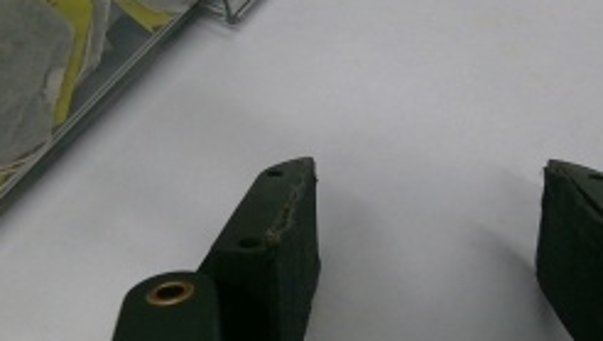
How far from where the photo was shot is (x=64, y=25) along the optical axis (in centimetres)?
11.3

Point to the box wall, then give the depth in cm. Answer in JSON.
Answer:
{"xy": [91, 121], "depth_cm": 13.4}

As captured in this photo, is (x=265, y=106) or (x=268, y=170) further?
(x=265, y=106)

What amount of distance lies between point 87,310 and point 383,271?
5.6cm

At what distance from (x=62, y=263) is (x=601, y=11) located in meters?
0.151

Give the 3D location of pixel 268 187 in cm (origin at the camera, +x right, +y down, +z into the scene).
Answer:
(-0.5, 0.3, 8.7)

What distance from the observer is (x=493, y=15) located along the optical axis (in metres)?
0.144

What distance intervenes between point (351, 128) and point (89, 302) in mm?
66

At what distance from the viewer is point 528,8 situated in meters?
0.145

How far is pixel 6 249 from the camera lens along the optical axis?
0.118 meters

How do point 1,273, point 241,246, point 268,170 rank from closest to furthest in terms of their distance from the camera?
point 241,246 → point 268,170 → point 1,273

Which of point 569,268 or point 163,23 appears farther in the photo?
point 163,23

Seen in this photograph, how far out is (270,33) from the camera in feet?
0.479

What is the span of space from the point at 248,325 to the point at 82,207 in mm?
66

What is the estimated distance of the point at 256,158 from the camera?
11.5 cm

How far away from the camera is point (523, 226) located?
9.6 centimetres

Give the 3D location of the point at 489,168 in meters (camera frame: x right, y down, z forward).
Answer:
(0.041, -0.001, 0.112)

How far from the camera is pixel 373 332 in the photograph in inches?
4.02
